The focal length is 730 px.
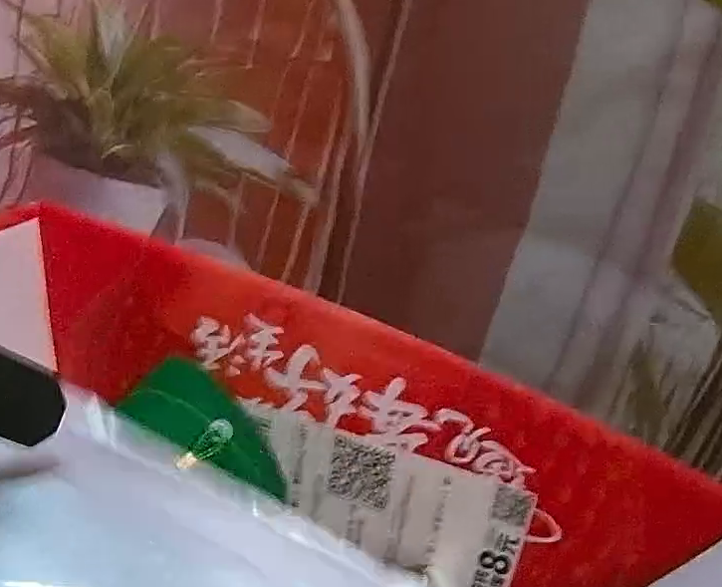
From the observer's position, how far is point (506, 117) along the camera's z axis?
0.445m

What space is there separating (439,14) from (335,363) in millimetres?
277

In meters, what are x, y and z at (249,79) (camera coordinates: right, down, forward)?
(-0.072, -0.150, 0.497)

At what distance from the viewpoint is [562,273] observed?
46.1 cm

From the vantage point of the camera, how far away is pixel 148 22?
0.510m

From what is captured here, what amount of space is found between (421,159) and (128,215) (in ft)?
0.784

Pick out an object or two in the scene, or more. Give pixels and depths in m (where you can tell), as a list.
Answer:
- green pouch [193,412]: 0.242 m
- white plastic bag [153,571]
- printed label [422,511]: 0.254 m
- red cardboard box [621,481]: 0.225 m

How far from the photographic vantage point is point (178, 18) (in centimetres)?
50.1

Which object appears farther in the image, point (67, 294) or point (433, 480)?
point (67, 294)

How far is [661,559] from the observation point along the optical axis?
0.734 ft

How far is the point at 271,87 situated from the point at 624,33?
232mm

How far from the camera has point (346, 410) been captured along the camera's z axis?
0.258m

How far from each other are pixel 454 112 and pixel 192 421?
0.956 feet

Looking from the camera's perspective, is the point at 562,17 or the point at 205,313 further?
the point at 562,17

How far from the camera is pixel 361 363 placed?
0.253 metres

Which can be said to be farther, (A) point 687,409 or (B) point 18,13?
(B) point 18,13

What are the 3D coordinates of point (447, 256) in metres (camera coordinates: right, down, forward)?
(0.057, -0.025, 0.489)

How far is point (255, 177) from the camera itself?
1.707 ft
